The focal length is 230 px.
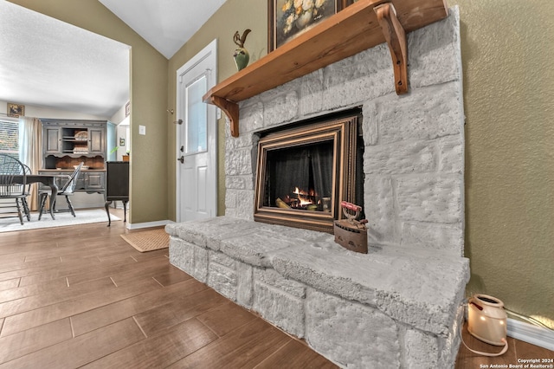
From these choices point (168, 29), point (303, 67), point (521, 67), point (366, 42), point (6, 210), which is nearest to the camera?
point (521, 67)

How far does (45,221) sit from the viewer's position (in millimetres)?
3480

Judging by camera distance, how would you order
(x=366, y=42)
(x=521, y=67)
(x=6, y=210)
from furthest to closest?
(x=6, y=210)
(x=366, y=42)
(x=521, y=67)

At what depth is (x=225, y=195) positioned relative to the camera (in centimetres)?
213

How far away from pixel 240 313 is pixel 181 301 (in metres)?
0.34

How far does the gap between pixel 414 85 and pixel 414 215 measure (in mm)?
582

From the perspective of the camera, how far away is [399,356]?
2.09ft

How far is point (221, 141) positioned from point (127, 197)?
5.86 ft

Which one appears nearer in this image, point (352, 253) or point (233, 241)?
point (352, 253)

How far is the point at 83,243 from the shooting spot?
224 centimetres

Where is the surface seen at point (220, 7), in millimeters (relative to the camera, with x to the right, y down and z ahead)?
(-596, -1861, 2391)

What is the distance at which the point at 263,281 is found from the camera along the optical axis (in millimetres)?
1004

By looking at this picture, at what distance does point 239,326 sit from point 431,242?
883 millimetres

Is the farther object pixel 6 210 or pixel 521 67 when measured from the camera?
pixel 6 210

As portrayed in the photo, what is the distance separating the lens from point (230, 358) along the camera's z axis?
77 centimetres

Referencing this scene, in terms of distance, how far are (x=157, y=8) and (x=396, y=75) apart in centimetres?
289

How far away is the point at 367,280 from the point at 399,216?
46cm

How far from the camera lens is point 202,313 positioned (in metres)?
1.05

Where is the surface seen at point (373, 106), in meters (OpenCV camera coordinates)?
(0.48, -0.39, 1.13)

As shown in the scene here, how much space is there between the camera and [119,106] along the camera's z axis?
5.36 metres

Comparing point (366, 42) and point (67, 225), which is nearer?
point (366, 42)

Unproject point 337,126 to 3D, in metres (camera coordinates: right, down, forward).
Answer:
(0.34, -0.33, 1.29)

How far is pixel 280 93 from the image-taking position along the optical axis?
160cm
